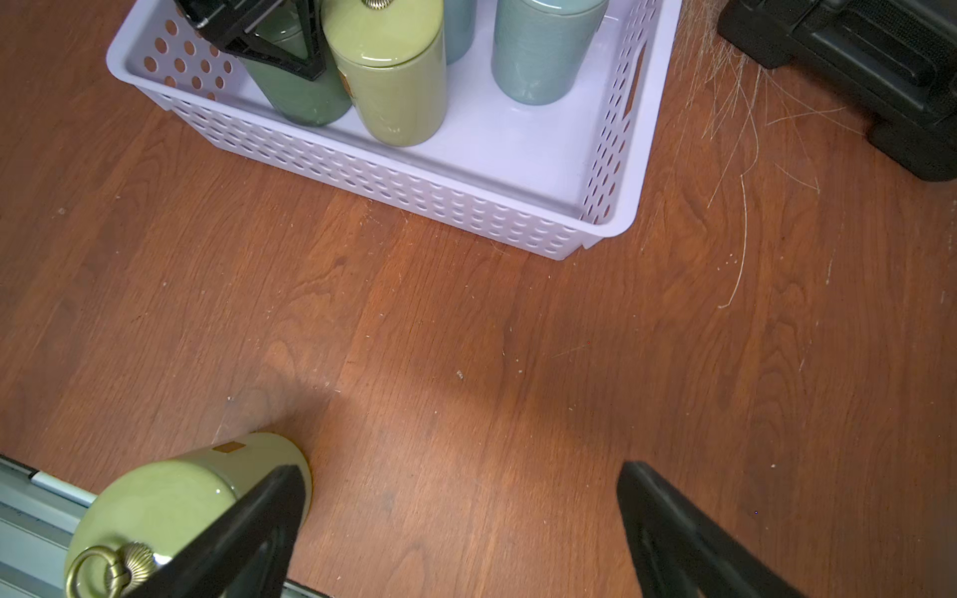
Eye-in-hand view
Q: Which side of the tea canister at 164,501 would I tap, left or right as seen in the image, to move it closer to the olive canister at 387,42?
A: Left
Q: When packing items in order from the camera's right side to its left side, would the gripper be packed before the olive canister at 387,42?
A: Yes
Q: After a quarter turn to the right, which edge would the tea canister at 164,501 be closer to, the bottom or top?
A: Top
